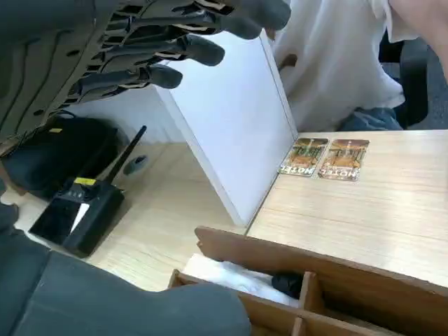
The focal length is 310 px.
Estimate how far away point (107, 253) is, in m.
0.495
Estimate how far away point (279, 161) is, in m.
0.471
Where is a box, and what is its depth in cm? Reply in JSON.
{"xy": [361, 300], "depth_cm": 19.1}
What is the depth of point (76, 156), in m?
0.668
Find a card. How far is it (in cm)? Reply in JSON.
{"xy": [343, 162], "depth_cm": 42.7}
